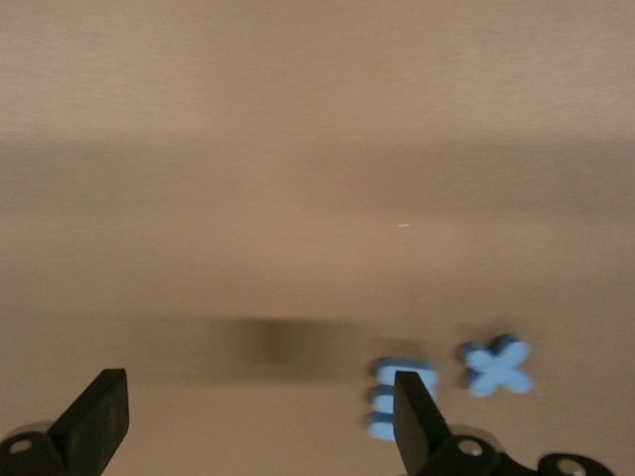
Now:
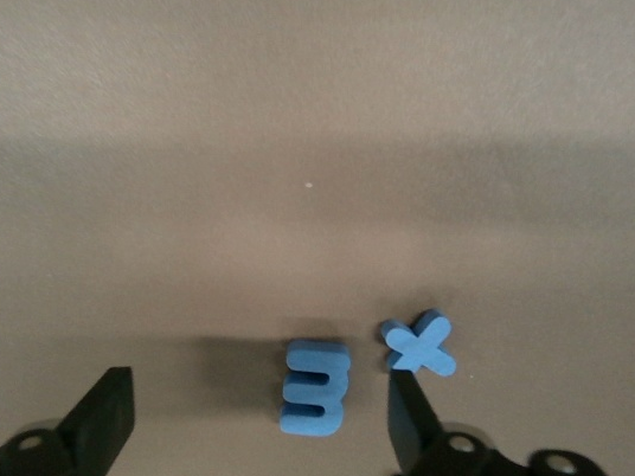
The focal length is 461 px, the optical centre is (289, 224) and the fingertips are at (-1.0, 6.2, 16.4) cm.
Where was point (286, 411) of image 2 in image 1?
[377, 419]
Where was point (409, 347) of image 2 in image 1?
[489, 367]
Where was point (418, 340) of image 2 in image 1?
[497, 361]
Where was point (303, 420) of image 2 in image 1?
[389, 427]
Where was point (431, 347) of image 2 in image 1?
[509, 368]
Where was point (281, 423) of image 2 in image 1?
[371, 429]
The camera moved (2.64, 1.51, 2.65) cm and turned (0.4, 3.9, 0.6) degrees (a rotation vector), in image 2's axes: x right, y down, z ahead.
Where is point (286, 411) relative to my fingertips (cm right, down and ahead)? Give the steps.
Match in image 1: (377, 419)
Lens distortion: small
With the camera's turn undone = (377, 419) rotated by (-0.4, -3.9, -0.6) degrees = (347, 420)
Shift in x = 347 - 286 = 61 px
Pixels from centre = 347 - 289 = 58 px
Depth = (focal length * move right - pixels from centre * move ahead) / shift = (461 * 2.64 - 58 * 2.65) / 61 = (1217.04 - 153.7) / 61 = 1063.34 / 61 = 17.4 cm
Right of the camera = (x - centre x) * depth / focal length = (286 - 289) * 17.4 / 461 = -0.1 cm
Down from the camera = (y - centre y) * depth / focal length = (411 - 224) * 17.4 / 461 = 7.1 cm
From the fingertips = (right, down, depth) - fingertips = (-0.1, 7.1, 17.4) - (-1.0, 6.2, 16.4) = (0.9, 0.9, 1.0) cm
Between the fingers? maybe
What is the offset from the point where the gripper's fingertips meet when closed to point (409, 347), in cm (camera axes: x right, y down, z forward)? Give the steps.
Match in image 1: (489, 367)
Lens distortion: small
With the camera's turn undone = (489, 367) rotated by (-0.4, -3.9, -0.6) degrees = (455, 365)
Shift in x = 455 - 409 = 46 px
Pixels from centre = 455 - 289 = 166 px
Depth = (focal length * move right - pixels from centre * move ahead) / shift = (461 * 2.64 - 166 * 2.65) / 46 = (1217.04 - 439.9) / 46 = 777.14 / 46 = 16.9 cm
Right of the camera = (x - centre x) * depth / focal length = (409 - 289) * 16.9 / 461 = 4.4 cm
Down from the camera = (y - centre y) * depth / focal length = (347 - 224) * 16.9 / 461 = 4.5 cm
From the fingertips = (right, down, depth) - fingertips = (4.4, 4.5, 16.9) - (-1.0, 6.2, 16.4) = (5.4, -1.7, 0.5) cm
Between the fingers? no
